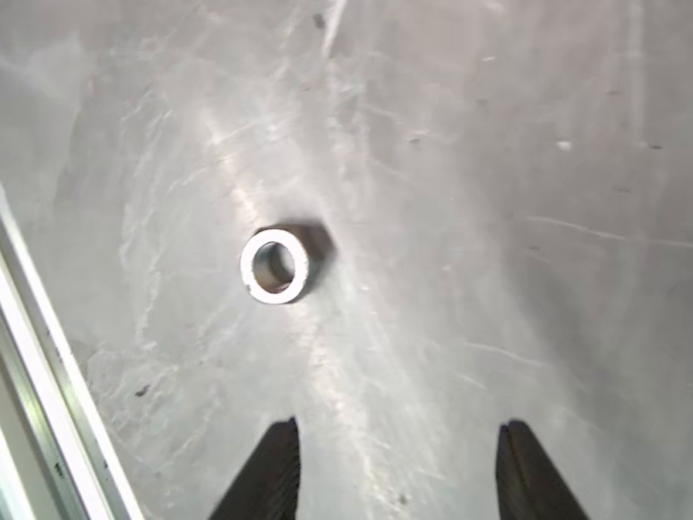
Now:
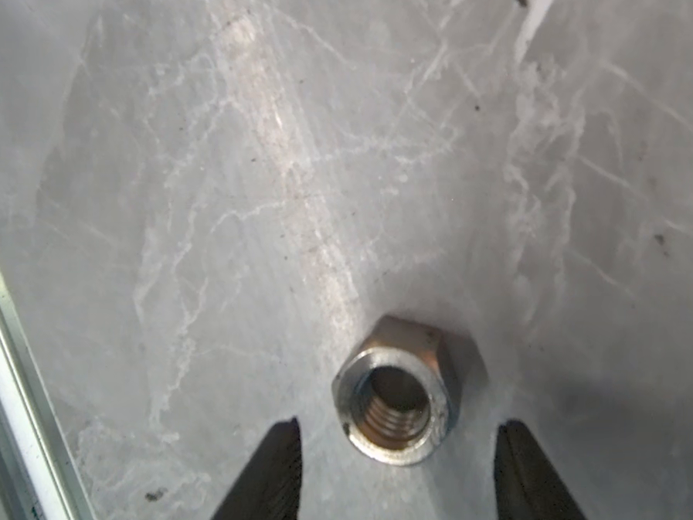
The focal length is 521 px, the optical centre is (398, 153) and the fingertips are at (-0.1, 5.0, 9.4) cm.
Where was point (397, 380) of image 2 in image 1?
[275, 249]
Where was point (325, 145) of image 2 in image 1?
[227, 128]
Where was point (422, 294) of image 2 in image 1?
[293, 206]
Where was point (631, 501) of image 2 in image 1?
[429, 305]
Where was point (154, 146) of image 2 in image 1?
[127, 151]
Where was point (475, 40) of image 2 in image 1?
[300, 52]
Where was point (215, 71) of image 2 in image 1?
[159, 98]
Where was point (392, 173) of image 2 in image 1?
[266, 137]
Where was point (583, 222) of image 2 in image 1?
[374, 141]
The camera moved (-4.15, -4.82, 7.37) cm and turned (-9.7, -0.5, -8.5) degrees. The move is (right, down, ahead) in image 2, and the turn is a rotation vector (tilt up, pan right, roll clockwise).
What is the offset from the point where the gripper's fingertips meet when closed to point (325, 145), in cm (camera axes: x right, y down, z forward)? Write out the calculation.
In image 1: (227, 128)
Lens distortion: small
Without the rotation = (227, 128) rotated by (9.7, 0.5, 8.5) degrees = (240, 13)
Shift in y = 13 - 145 = -132 px
Pixels from centre = 13 - 153 = -140 px
Depth = (focal length · move down - pixels from centre · move ahead) / shift = (521 · (-4.82) - (-140) · 7.37) / (-132) = (-2511.22 - (-1031.8)) / (-132) = -1479.42 / (-132) = 11.2 cm
Right of the camera = (x - centre x) · depth / focal length = (325 - 398) · 11.2 / 521 = -1.6 cm
Down from the camera = (y - centre y) · depth / focal length = (145 - 153) · 11.2 / 521 = -0.2 cm
From the fingertips = (right, down, depth) - fingertips = (-1.6, -0.2, 11.2) - (-0.1, 5.0, 9.4) = (-1.5, -5.2, 1.8) cm
Is that point where the fingertips would close? no
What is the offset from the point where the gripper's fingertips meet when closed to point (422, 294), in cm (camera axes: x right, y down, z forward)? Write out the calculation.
In image 1: (293, 206)
Lens distortion: small
Without the rotation = (293, 206) rotated by (9.7, 0.5, 8.5) degrees = (298, 102)
Shift in y = 102 - 294 = -192 px
Pixels from centre = 102 - 153 = -51 px
Depth = (focal length · move down - pixels from centre · move ahead) / shift = (521 · (-4.82) - (-51) · 7.37) / (-192) = (-2511.22 - (-375.87)) / (-192) = -2135.35 / (-192) = 11.1 cm
Right of the camera ≈ 0.5 cm
Down from the camera ≈ 2.8 cm
From the fingertips = (right, down, depth) - fingertips = (0.5, 2.8, 11.1) - (-0.1, 5.0, 9.4) = (0.6, -2.2, 1.7) cm
Is that point where the fingertips would close? no
